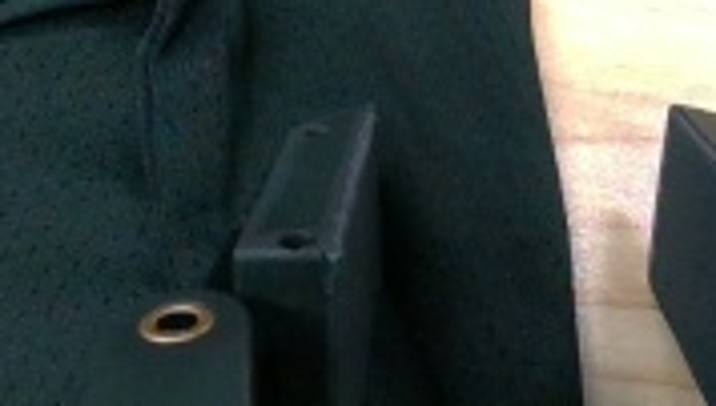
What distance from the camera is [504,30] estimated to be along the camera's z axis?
0.414 ft

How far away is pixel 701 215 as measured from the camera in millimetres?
83

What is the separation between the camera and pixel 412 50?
12.2 centimetres

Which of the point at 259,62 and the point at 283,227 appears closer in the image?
the point at 283,227

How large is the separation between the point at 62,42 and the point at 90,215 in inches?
1.12

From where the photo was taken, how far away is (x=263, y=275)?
2.82 inches

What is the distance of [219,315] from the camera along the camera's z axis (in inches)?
2.76

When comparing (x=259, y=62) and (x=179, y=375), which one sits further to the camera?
(x=259, y=62)

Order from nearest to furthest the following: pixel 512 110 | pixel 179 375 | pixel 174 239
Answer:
1. pixel 179 375
2. pixel 174 239
3. pixel 512 110

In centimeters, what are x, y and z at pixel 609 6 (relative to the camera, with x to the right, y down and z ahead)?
(3.8, -3.0, 12.9)

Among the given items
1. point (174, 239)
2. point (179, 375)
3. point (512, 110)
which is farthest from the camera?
point (512, 110)

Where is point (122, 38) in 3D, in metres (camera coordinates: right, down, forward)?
(-0.030, -0.022, 0.116)

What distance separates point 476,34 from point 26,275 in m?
0.068

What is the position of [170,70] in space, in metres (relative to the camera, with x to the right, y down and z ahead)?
(-0.023, -0.017, 0.110)

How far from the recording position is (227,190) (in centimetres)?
10.0

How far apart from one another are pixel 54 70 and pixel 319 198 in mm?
53

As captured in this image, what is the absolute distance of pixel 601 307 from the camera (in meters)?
0.107

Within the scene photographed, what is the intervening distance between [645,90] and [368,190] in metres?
0.055

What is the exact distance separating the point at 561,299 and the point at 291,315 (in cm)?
4.1

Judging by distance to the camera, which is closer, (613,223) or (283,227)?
(283,227)

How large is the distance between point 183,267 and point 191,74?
0.084 ft

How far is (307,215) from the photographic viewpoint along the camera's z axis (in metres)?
0.077

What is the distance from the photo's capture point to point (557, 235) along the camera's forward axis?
109 mm
